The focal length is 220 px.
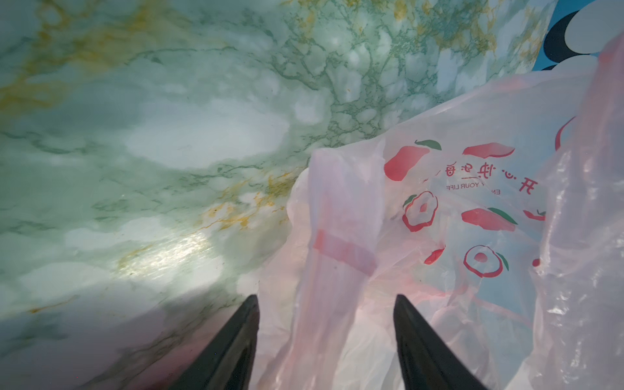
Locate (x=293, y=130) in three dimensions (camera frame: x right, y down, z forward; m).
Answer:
(-0.023, -0.034, 0.156)

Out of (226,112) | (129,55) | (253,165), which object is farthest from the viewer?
(253,165)

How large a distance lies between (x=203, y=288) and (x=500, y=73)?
449mm

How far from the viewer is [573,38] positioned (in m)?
0.39

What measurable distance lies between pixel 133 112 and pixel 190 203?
0.05 m

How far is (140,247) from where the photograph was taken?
125 millimetres

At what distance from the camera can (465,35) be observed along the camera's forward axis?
23.9 centimetres

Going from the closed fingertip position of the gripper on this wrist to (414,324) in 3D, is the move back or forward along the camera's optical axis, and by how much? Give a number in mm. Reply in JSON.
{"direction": "back", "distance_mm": 18}

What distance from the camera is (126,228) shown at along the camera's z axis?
117 millimetres

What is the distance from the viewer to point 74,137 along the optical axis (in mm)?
94

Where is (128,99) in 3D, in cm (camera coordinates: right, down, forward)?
(-9.1, -3.5, 10.0)

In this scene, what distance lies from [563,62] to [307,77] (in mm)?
551

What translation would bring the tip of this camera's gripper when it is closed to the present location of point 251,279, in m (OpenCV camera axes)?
(-0.061, 0.026, 0.088)

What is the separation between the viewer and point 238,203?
0.15 m

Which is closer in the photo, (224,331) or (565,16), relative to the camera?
(224,331)

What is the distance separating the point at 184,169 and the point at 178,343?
0.13 metres

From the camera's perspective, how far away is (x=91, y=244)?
11.1cm

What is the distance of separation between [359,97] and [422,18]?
8.9cm

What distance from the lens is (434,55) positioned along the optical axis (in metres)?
0.22

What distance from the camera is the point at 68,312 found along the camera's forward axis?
0.12 m

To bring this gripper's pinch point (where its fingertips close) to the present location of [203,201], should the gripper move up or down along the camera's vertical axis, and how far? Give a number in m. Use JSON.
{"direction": "up", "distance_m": 0.039}

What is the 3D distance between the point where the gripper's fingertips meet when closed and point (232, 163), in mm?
96

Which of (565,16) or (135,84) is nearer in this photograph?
(135,84)

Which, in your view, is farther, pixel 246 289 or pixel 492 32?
pixel 492 32

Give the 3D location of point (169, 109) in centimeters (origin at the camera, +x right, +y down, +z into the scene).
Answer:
(-7.9, -3.4, 11.0)

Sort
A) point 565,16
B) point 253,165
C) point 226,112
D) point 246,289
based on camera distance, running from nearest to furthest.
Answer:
point 226,112
point 253,165
point 246,289
point 565,16

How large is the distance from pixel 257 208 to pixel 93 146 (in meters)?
0.09
